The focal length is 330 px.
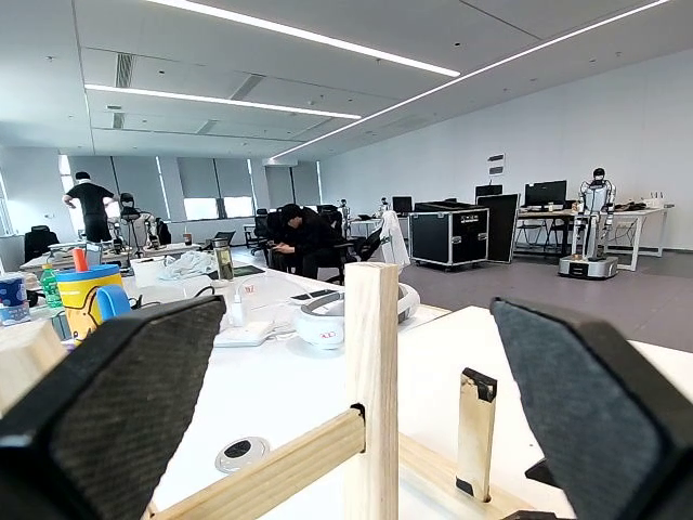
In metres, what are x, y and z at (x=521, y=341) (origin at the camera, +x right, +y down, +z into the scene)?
(0.039, 0.014, 0.076)

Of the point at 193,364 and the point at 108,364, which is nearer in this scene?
the point at 108,364

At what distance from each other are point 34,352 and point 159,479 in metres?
0.082

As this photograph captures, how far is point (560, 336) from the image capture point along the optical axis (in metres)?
0.065

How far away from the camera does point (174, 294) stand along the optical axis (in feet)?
4.155

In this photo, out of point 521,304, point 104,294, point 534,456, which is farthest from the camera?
point 104,294

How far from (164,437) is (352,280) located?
0.510ft

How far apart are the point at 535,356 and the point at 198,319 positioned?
0.078 m

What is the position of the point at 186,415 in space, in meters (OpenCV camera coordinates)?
(-0.039, 0.030, 0.076)

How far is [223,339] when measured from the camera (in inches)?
27.57

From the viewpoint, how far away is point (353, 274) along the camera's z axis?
21.5cm

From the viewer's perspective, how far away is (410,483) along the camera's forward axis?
0.323 metres

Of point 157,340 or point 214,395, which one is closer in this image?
point 157,340

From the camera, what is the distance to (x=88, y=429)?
5.1 centimetres

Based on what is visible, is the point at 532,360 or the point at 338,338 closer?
the point at 532,360

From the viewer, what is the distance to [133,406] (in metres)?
0.060

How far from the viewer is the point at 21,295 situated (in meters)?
0.982

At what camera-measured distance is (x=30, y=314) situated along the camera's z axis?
106.8 centimetres

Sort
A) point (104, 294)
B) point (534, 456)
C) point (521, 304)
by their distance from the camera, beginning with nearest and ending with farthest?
1. point (521, 304)
2. point (534, 456)
3. point (104, 294)

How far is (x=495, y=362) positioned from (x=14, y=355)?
56.2 centimetres

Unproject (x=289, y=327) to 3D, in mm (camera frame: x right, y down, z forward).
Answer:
(-151, 105, 772)

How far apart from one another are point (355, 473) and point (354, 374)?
6.4 centimetres

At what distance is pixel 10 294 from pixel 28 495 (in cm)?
132.9
